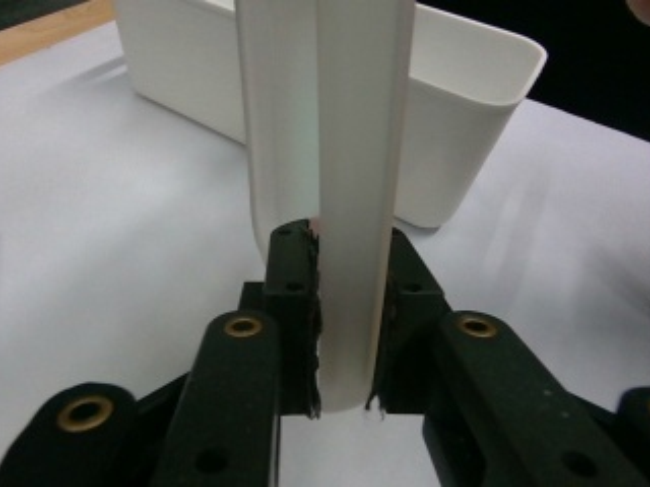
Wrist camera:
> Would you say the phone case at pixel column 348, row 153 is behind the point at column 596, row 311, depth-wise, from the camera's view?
No
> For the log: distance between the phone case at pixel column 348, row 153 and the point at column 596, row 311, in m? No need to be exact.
0.26 m
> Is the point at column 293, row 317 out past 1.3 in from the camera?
Yes
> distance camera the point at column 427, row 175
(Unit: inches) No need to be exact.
10 in
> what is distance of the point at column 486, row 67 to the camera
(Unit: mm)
289 mm
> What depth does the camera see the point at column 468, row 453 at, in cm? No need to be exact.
7 cm
